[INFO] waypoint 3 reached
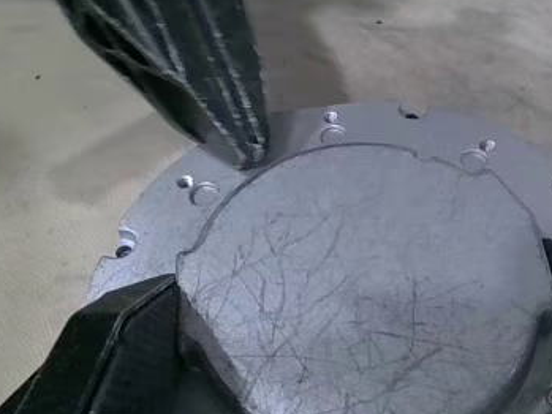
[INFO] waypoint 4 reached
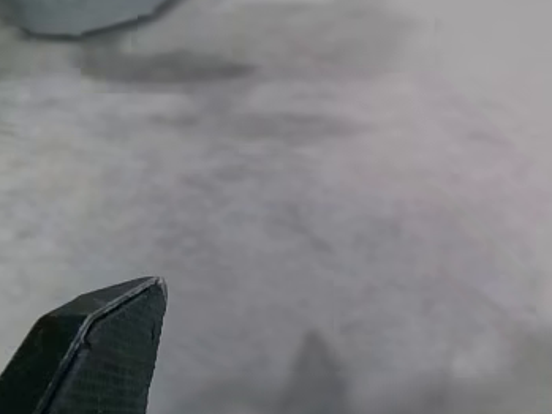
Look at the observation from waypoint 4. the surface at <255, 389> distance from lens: 158 mm
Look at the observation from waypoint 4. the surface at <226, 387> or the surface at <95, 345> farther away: The surface at <226, 387>
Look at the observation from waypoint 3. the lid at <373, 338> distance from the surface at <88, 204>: 94 mm
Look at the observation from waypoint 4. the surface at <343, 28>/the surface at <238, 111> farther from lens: The surface at <343, 28>
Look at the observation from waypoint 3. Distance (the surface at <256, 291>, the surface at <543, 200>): 54 mm
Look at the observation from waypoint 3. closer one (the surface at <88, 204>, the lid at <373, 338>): The lid at <373, 338>
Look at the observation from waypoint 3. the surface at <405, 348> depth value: 88 mm
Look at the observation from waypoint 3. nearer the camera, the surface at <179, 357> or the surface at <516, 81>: The surface at <179, 357>
